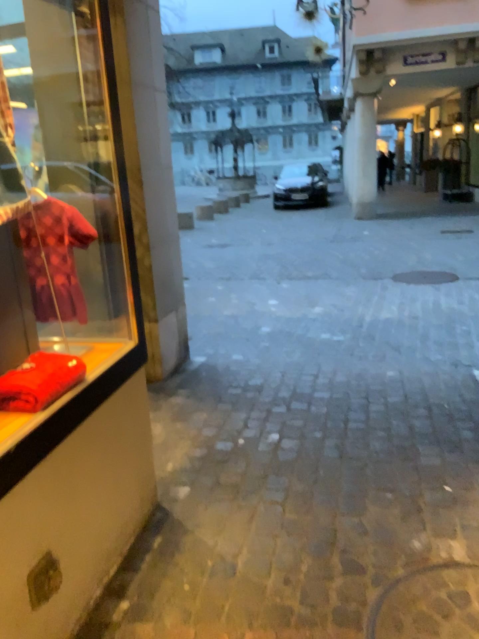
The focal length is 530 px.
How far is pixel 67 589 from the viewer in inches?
60.5

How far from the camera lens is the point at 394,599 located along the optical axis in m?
1.61

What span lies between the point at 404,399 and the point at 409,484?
85 centimetres

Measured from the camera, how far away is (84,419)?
1.59 meters

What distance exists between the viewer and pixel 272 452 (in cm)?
246

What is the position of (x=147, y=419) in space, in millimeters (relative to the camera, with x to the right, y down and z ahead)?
(-353, 414, 2068)

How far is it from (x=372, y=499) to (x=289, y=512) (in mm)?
328

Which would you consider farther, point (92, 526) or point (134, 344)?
point (134, 344)

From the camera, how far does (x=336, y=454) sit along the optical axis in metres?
2.40

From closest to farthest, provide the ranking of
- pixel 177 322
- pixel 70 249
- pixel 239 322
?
pixel 70 249
pixel 177 322
pixel 239 322

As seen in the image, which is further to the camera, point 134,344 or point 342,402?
point 342,402

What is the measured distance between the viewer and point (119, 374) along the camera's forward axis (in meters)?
1.87

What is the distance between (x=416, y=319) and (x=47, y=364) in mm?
3520

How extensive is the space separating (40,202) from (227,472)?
134cm

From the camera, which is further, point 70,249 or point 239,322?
point 239,322

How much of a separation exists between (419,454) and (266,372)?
1.26m

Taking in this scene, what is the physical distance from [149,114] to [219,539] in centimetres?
226

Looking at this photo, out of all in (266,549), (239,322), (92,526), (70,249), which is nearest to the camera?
(92,526)

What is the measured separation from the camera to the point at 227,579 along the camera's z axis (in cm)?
172

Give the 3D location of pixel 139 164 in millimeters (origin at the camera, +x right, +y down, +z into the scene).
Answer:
(-543, -812, 2936)

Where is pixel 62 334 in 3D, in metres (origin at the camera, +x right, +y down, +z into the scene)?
(-0.67, 0.08, 2.02)

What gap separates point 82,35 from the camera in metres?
2.93

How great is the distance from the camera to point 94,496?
1675 mm
